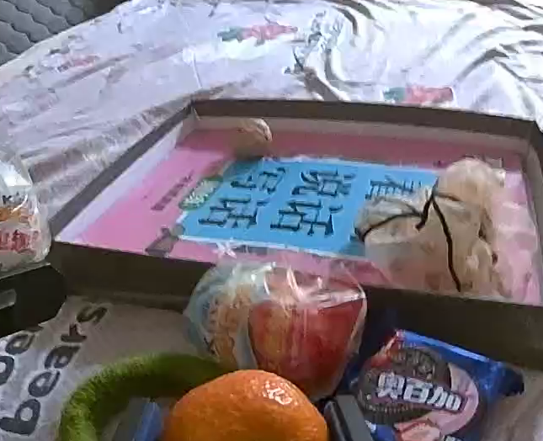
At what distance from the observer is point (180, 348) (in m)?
0.251

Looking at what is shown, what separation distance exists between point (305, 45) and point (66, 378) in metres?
0.528

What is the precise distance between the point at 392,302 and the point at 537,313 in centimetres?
6.7

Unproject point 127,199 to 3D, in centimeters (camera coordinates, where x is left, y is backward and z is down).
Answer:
(10.7, -37.7, -1.7)

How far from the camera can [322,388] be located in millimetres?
205

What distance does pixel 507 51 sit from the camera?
1.898 feet

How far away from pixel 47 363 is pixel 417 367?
186mm

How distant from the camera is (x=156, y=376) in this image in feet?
0.702

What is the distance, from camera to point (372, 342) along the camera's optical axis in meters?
0.214

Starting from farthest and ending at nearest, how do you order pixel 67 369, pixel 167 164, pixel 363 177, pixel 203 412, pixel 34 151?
pixel 34 151 → pixel 167 164 → pixel 363 177 → pixel 67 369 → pixel 203 412

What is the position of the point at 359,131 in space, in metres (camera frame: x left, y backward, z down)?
(-0.074, -0.426, -0.075)

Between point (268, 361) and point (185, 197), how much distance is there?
204 millimetres

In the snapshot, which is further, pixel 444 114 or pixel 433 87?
pixel 433 87

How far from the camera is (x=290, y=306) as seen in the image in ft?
0.646

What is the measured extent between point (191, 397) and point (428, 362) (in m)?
0.118

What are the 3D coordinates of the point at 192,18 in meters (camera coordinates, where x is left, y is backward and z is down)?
(0.129, -0.822, -0.343)

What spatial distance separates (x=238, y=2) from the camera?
89.0cm

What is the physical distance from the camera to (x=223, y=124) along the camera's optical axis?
46.7 centimetres

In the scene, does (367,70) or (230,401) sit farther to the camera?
(367,70)

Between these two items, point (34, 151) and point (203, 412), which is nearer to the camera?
point (203, 412)

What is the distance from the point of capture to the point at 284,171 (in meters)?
0.390

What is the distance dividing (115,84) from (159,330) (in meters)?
0.432

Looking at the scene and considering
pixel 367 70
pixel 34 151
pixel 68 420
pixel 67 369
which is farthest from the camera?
pixel 367 70
